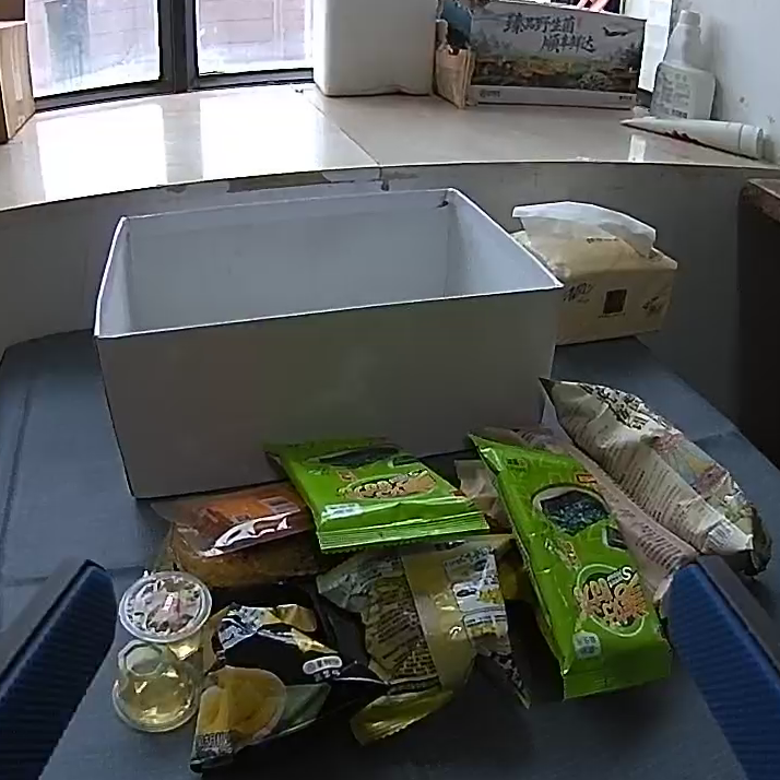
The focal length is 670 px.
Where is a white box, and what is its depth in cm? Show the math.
Location: (224, 353)
Edges: (101, 363), (562, 297)
Size in pixels = sqrt((562 - 101)^2 + (363 - 297)^2) = 466 px
Physical size ≈ 28.1 cm
Distance from the camera = focal length * physical size / size in pixels = 670 * 28.1 / 466 = 40.4 cm
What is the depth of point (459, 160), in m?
0.634
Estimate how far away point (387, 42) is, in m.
0.883
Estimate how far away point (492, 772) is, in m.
0.265
